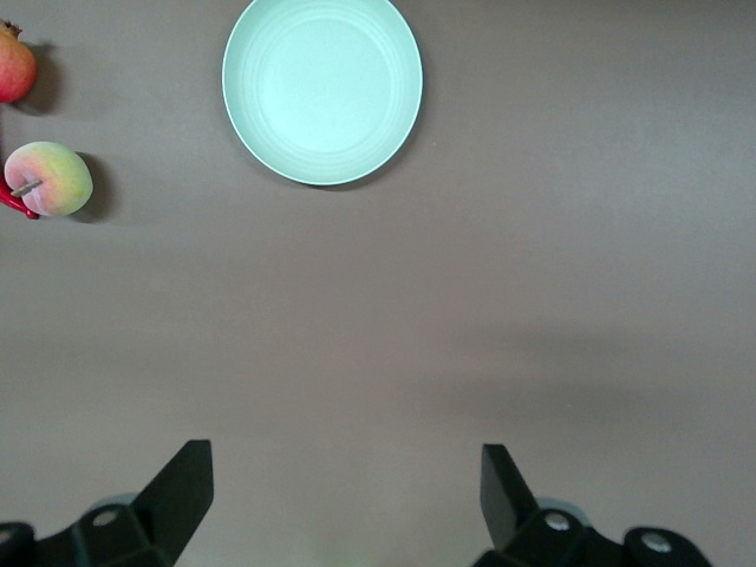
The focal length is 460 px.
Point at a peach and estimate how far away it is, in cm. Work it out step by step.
Position in the image: (45, 174)
Endpoints: (49, 142), (49, 215)
Apparent size = 215 − 142 = 73 px
Actual size ≈ 8.0 cm
Distance from the camera = focal length × actual size / apparent size = 460 × 8.0 / 73 = 50.4 cm
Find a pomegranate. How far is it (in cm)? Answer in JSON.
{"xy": [19, 82], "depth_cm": 49.9}
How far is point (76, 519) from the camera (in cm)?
63.4
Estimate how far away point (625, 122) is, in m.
0.534
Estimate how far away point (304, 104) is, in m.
0.536
